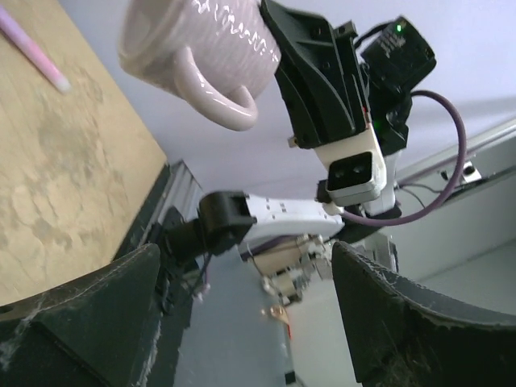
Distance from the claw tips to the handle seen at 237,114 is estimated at 9.4 cm.
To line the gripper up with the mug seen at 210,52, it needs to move 2.3 cm to the left.
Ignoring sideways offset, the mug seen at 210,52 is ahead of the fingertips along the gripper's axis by 11.6 cm.
